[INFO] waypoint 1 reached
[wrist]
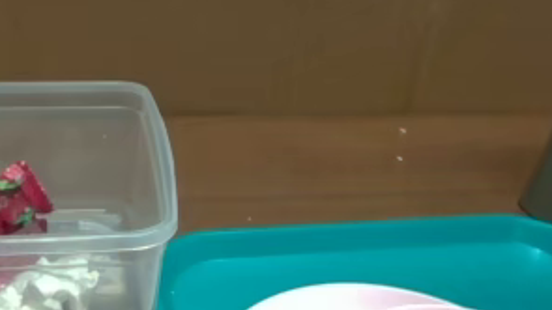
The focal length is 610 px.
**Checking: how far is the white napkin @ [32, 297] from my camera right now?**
About 248 mm

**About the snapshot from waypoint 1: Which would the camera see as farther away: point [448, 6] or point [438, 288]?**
Point [448, 6]

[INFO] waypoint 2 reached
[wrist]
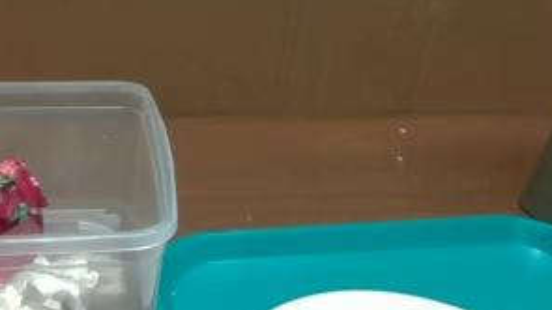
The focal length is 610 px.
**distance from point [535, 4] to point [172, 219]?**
About 532 mm

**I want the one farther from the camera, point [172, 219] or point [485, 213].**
Point [485, 213]

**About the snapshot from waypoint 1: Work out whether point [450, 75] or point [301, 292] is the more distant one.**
Point [450, 75]

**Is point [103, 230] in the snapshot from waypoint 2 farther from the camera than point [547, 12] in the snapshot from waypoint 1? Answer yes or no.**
No

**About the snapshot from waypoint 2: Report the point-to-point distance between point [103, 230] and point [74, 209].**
About 28 mm

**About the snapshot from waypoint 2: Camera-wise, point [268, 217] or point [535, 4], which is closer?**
Point [268, 217]

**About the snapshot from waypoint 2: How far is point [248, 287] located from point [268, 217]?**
About 92 mm

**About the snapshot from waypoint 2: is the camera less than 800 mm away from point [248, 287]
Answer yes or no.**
Yes

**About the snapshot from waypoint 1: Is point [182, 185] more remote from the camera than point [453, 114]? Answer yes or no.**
No

